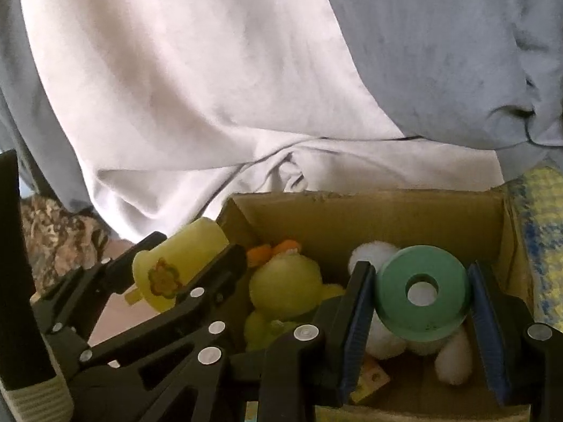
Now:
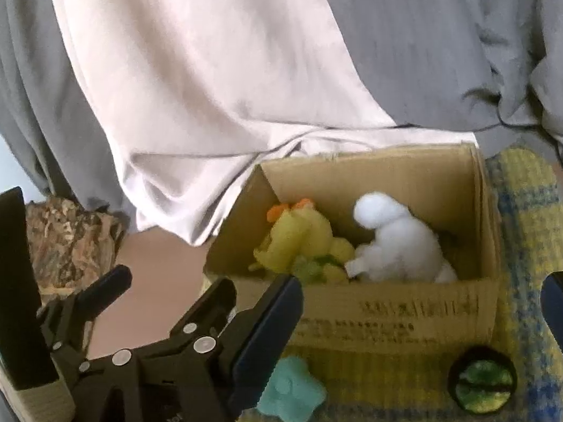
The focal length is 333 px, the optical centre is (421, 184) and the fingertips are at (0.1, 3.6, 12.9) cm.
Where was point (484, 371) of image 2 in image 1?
out of view
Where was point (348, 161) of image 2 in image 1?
[341, 202]
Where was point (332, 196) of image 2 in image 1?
[322, 238]
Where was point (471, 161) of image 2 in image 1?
[499, 214]
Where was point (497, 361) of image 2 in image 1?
out of view
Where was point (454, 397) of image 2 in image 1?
out of view
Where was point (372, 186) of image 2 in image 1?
[372, 231]
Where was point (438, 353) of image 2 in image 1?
out of view
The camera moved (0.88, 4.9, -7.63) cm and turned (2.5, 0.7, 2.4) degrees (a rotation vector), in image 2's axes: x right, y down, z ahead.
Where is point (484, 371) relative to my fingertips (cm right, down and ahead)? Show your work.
Match in image 1: out of view, so can't triangulate
Depth by eye: about 23.1 cm
Right of the camera: about 5.0 cm
Down from the camera: about 14.9 cm
Offset = (right, down, depth) - fingertips = (5.0, 14.9, 23.1) - (0.1, 3.6, 12.9) = (4.9, 11.3, 10.2) cm
Would the fingertips close on that exact spot? no
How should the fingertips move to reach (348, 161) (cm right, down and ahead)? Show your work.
Match in image 1: (341, 202)
Lens distortion: small
With the camera's turn undone = (341, 202) rotated by (-2.5, -0.7, -2.4) degrees = (338, 220)
Shift in y = 220 - 161 = 59 px
Pixels from centre = 220 - 184 = 36 px
Depth = (focal length * move down - pixels from centre * move ahead) / shift = (333 * 4.9 - 36 * (-7.63)) / 59 = (1631.7 - (-274.68)) / 59 = 1906.38 / 59 = 32.3 cm
Right of the camera: about -7.2 cm
Down from the camera: about -2.3 cm
Offset = (right, down, depth) - fingertips = (-7.2, -2.3, 32.3) - (0.1, 3.6, 12.9) = (-7.3, -5.9, 19.4) cm
Would the fingertips close on that exact spot? no
